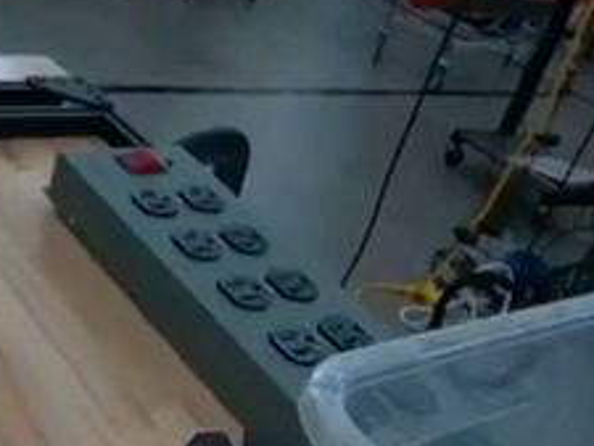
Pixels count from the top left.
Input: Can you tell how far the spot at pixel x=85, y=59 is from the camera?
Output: 10.9 feet.
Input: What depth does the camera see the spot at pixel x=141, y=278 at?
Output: 1.7 feet.
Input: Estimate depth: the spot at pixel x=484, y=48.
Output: 15.7 feet.
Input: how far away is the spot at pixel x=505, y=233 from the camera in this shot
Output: 9.4 feet.
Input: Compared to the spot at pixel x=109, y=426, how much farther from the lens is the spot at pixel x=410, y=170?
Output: 9.6 feet.
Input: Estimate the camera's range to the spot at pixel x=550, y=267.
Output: 8.8 feet.
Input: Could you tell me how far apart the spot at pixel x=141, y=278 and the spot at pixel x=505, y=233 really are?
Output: 8.0 feet.
